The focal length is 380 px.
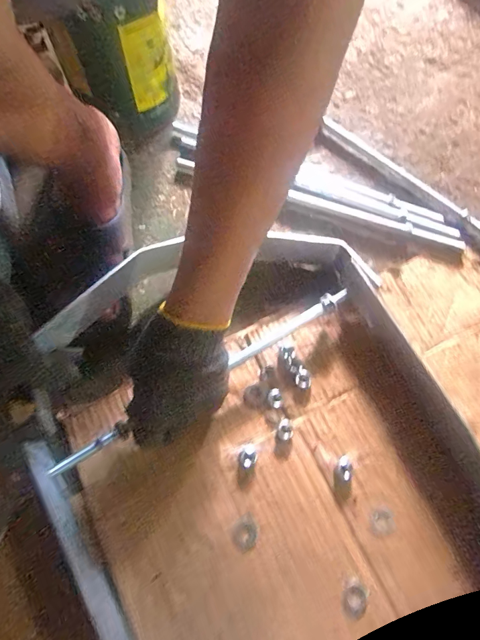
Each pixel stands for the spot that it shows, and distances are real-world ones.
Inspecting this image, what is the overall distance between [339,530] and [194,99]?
67.0cm

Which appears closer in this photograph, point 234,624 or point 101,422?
point 234,624

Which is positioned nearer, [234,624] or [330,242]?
[234,624]

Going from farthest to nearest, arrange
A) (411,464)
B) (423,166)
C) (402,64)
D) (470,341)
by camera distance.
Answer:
(402,64) → (423,166) → (470,341) → (411,464)

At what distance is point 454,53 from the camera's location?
712 mm

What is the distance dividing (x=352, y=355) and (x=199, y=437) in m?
0.21

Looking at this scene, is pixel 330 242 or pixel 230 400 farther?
pixel 330 242

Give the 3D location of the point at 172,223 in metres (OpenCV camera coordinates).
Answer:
(-0.097, -0.138, 0.542)

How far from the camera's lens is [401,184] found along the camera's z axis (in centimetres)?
58.1

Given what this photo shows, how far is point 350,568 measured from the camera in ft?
1.26

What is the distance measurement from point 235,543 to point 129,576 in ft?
0.35

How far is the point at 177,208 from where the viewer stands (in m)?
0.55

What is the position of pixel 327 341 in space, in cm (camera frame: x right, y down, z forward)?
(11.0, 2.7, 47.5)

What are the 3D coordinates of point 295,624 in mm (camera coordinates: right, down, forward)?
(55, 298, 370)

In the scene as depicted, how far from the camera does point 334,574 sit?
0.38 metres

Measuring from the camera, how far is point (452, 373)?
0.47 m

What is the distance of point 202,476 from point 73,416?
6.41 inches

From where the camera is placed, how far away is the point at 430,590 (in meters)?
0.39

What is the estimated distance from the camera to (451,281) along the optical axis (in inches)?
20.47

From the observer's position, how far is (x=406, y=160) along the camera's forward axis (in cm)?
60.1

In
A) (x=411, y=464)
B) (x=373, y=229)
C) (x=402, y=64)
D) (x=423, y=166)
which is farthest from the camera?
(x=402, y=64)

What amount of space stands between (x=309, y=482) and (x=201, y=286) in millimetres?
248

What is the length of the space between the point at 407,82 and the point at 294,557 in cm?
77.1
